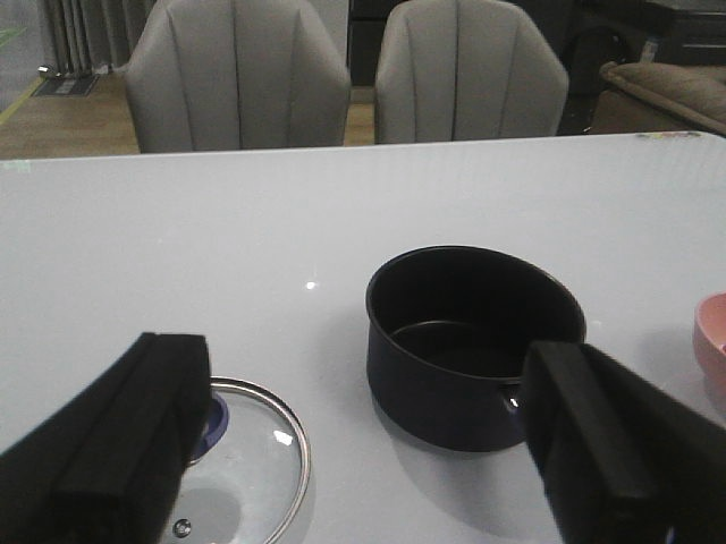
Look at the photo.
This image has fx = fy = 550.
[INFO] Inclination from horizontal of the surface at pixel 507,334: 80 degrees
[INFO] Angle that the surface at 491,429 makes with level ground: 82 degrees
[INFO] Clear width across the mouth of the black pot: 15.2 centimetres
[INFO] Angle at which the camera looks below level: 35 degrees
